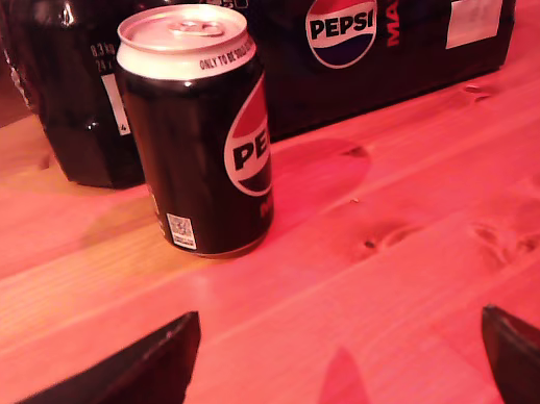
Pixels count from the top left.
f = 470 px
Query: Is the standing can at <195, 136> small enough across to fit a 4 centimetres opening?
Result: No.
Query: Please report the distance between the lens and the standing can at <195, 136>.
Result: Approx. 20.3 centimetres.
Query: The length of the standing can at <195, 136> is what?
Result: Approx. 12.4 centimetres.
